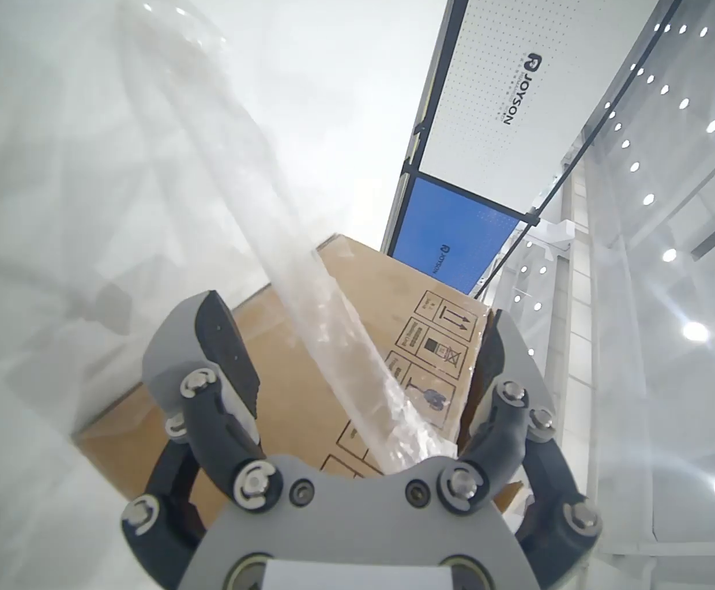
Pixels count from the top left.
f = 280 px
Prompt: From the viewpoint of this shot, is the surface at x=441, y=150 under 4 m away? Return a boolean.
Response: True

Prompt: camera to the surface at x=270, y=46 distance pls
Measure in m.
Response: I'd estimate 0.119 m.

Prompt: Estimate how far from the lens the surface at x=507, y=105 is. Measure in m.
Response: Estimated at 1.721 m.

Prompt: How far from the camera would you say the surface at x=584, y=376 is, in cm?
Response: It's about 724.5 cm away.

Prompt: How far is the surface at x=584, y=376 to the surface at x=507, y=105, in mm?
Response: Close to 8426 mm.

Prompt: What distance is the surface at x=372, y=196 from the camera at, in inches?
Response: It's about 12.7 in away.

